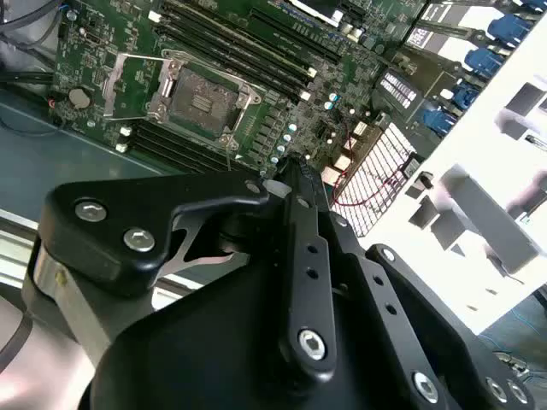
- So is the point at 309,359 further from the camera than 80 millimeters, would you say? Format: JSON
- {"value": false}
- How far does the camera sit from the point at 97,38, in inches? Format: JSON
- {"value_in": 12.2}
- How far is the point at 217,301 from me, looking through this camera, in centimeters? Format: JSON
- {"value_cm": 7.5}
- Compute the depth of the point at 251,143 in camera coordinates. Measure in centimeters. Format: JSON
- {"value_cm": 36.1}
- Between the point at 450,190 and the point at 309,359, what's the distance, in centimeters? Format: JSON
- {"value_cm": 39.7}
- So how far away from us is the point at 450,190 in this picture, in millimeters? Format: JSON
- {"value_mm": 399}
